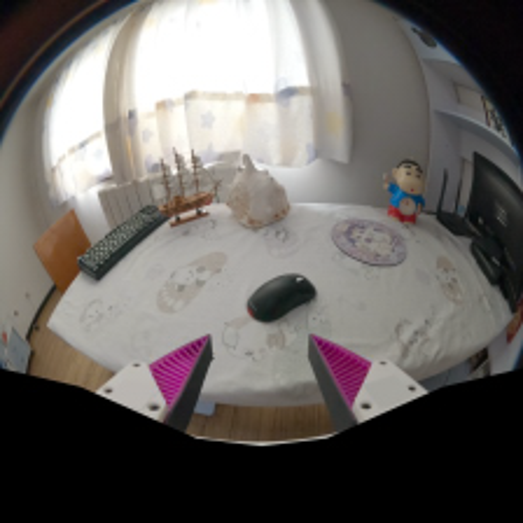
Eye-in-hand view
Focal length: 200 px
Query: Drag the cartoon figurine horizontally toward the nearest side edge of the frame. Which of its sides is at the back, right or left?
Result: left
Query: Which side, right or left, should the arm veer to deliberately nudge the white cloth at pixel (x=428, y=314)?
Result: right
